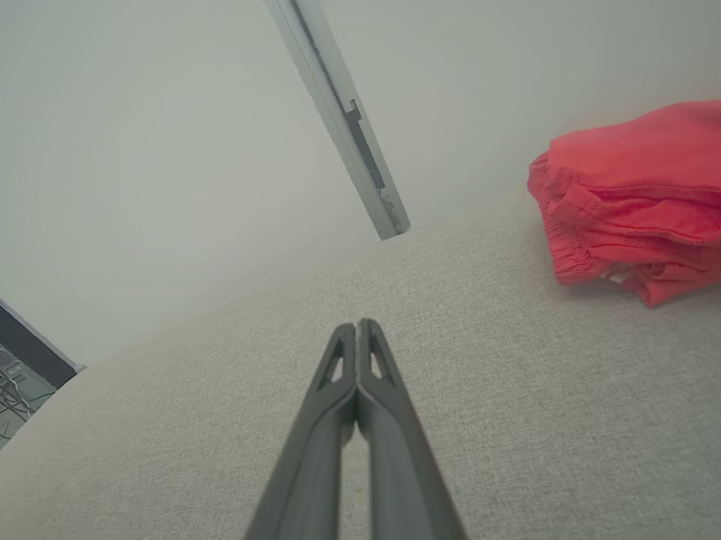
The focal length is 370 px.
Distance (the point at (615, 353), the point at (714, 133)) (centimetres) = 15.3
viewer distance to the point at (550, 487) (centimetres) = 16.0
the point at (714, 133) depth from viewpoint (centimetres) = 22.7
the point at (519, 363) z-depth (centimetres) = 21.7
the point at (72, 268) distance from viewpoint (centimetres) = 86.7
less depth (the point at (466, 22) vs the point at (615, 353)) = point at (615, 353)
